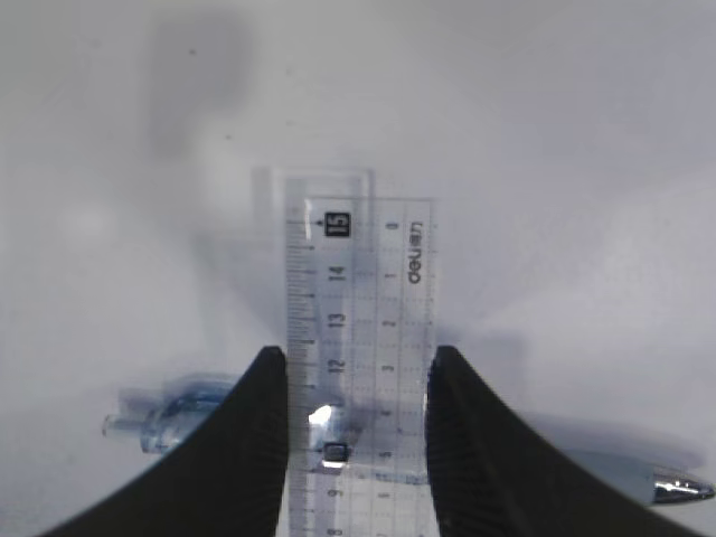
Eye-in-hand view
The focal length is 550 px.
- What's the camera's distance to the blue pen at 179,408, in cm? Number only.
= 14.4
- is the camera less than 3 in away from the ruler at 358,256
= No.
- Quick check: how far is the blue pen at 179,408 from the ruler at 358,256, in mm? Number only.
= 62
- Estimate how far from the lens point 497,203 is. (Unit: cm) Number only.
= 13.4
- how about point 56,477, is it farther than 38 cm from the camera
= No.
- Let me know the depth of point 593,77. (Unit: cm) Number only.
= 12.8
